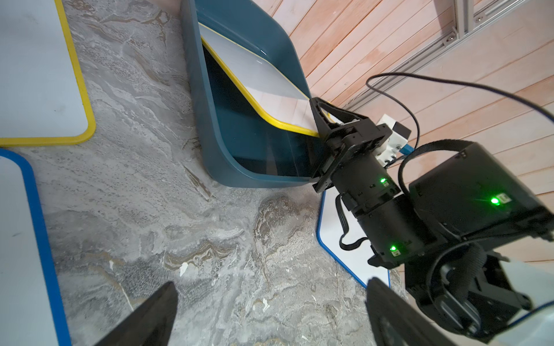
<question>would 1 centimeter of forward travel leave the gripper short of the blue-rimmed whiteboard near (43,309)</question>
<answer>Yes</answer>
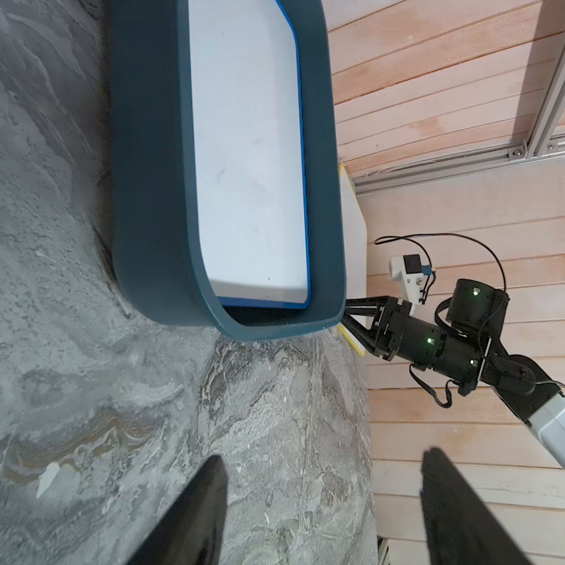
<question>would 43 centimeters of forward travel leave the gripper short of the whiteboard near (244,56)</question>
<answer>No</answer>
